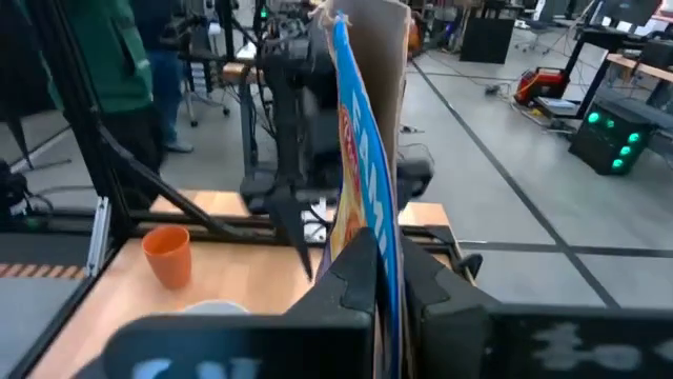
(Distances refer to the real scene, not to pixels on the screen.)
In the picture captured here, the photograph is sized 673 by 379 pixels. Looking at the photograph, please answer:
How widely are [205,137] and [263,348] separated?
10.557 feet

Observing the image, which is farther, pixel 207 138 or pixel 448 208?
pixel 207 138

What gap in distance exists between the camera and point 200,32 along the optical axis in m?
2.065

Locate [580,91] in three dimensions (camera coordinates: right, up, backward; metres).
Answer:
(3.015, 1.204, -4.161)

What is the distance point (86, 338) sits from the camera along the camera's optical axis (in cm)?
56.1

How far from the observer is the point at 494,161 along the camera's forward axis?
317.4 cm

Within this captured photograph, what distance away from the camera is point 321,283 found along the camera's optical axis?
0.227 feet

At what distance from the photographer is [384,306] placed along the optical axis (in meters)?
0.087

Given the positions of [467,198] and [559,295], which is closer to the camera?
[559,295]

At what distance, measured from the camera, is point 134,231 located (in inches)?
30.00

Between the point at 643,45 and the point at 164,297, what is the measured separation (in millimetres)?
4300

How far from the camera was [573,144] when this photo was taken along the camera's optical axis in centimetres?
344.7

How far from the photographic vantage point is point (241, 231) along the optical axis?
769mm

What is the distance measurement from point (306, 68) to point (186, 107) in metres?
3.556

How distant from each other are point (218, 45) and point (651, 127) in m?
3.523

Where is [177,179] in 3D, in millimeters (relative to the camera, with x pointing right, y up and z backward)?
(-1133, 69, -2439)

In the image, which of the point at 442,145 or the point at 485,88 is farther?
the point at 485,88
